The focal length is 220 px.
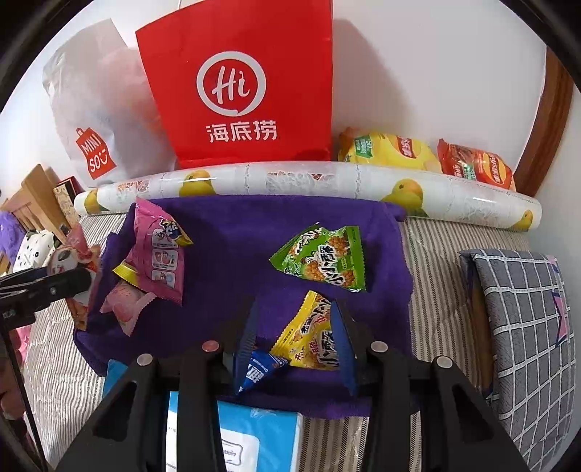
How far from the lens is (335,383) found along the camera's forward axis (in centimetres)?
15.4

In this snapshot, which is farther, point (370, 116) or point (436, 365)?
point (370, 116)

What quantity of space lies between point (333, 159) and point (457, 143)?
26.6 cm

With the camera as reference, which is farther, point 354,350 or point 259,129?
point 259,129

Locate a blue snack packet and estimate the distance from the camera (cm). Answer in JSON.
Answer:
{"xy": [260, 370], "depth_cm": 14.0}

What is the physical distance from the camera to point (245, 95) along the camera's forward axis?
0.203 meters

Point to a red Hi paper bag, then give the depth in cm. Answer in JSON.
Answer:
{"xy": [247, 91], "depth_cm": 19.8}

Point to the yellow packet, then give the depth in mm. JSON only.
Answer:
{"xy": [312, 338], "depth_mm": 149}

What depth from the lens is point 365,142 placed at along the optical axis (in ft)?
0.930

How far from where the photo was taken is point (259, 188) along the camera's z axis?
0.795ft

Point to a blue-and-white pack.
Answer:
[251,439]

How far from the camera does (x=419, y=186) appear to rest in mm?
221

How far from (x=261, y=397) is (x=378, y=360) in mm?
104

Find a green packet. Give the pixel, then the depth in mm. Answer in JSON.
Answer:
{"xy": [323, 258], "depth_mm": 187}

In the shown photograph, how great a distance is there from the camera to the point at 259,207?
0.249 meters

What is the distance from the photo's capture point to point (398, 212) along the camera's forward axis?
22.4cm

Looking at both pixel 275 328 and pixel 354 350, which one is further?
pixel 275 328

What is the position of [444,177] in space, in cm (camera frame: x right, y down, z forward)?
(18.5, -8.6, 22.2)

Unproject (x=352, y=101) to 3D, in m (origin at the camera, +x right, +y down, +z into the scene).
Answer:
(0.091, -0.235, 0.297)

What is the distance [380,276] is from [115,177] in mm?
404

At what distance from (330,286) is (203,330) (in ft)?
0.427

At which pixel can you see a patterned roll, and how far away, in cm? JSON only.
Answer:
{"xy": [309, 182], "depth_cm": 23.4}

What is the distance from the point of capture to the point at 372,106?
11.73 inches
